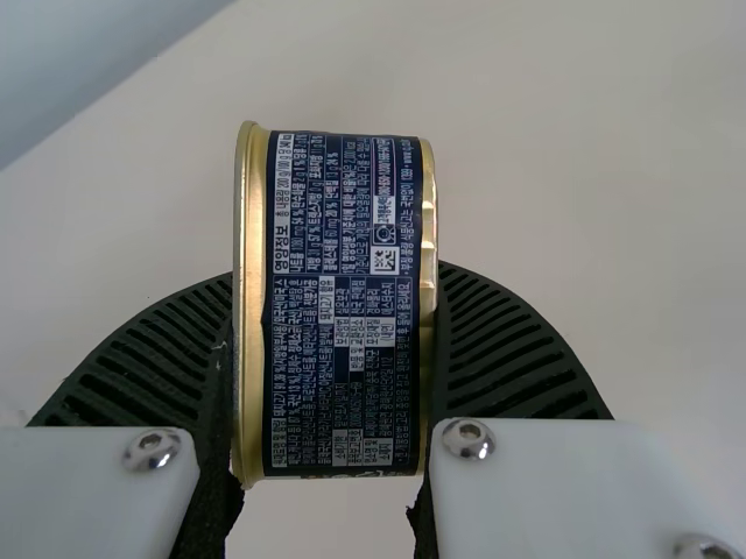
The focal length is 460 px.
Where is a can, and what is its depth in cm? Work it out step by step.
Position in the image: (335, 241)
Edges: (334, 475), (336, 133)
Span in pixels = sqrt((336 - 334)**2 + (475 - 133)**2) = 342 px
Real span ~ 8.1 cm
Distance = focal length * real span / span in pixels = 460 * 8.1 / 342 = 10.9 cm
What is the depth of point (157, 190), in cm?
38.3
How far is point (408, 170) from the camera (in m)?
0.109
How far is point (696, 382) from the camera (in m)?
0.317
